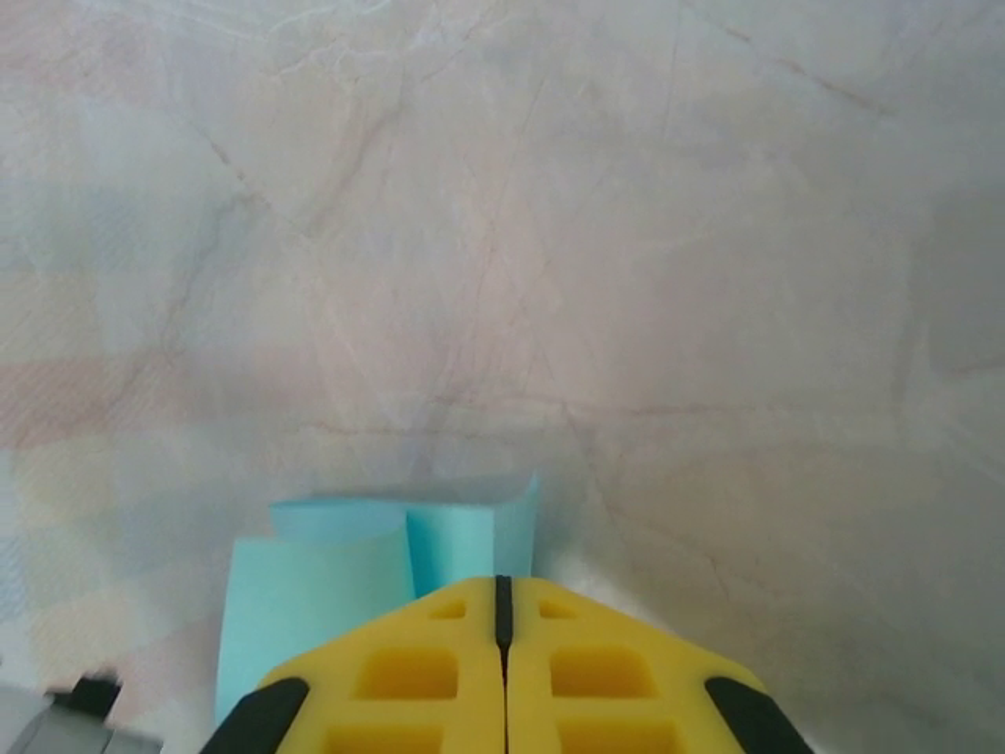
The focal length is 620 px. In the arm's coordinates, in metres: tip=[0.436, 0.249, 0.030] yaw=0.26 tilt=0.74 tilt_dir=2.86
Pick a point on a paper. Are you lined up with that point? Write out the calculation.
Paper: pixel (350, 558)
Where the gripper would land if it went straight down: (559, 578)
Gap right in the picture ~ -0.035 m
Gap up in the picture ~ 0.000 m
Picture right, in the arm's axes = (cos(yaw), sin(yaw)) = (cos(0.26), sin(0.26)) = (0.966, 0.257)
Picture up, in the arm's axes = (-sin(yaw), cos(yaw)) = (-0.257, 0.966)
Move = gap right * picture right + gap up * picture up = -0.035 * (0.966, 0.257) + 0.000 * (-0.257, 0.966) = (-0.034, -0.009) m
Target = tip + move = (0.436, 0.249) + (-0.034, -0.009) = (0.402, 0.240) m
Distance to move = sqrt((-0.034)**2 + (-0.009)**2) = 0.035 m
Lined up (within 0.02 m)? 0.035 >= 0.02, so no
